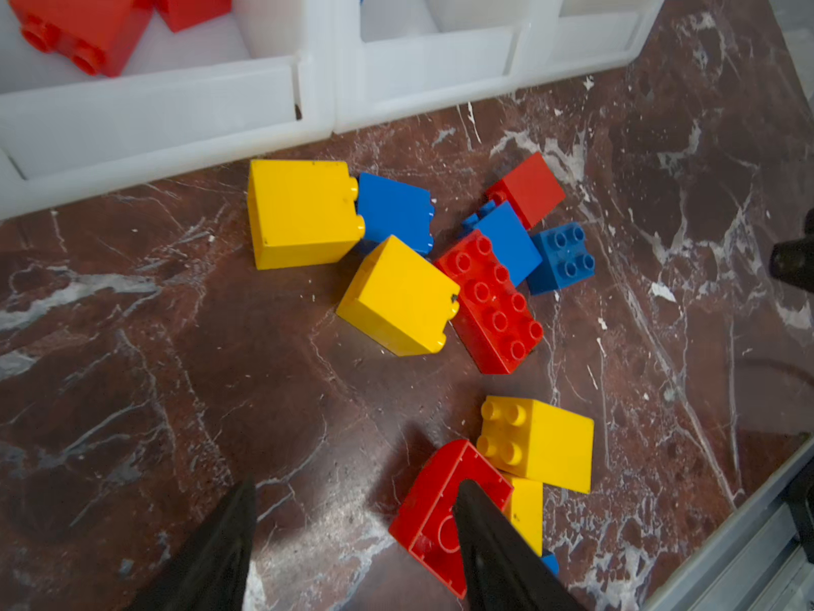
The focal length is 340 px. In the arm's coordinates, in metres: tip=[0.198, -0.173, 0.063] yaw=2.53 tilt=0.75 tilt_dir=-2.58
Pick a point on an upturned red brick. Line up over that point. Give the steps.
Upturned red brick: at (428, 497)
Where the gripper would land: (306, 459)
Gap right in the image: about 0.047 m
Gap up in the image: about -0.013 m
Image right, in the arm's axes = (cos(yaw), sin(yaw)) = (cos(2.53), sin(2.53)) = (-0.819, 0.574)
Image up, in the arm's axes = (-sin(yaw), cos(yaw)) = (-0.574, -0.819)
Move = gap right * image right + gap up * image up = 0.047 * (-0.819, 0.574) + (-0.013) * (-0.574, -0.819) = (-0.031, 0.038) m
New position = tip + move = (0.198, -0.173) + (-0.031, 0.038) = (0.167, -0.135) m
Distance to move = sqrt((-0.031)^2 + 0.038^2) = 0.049 m
Lined up to begin with (within 0.02 m)? 0.049 >= 0.02, so no
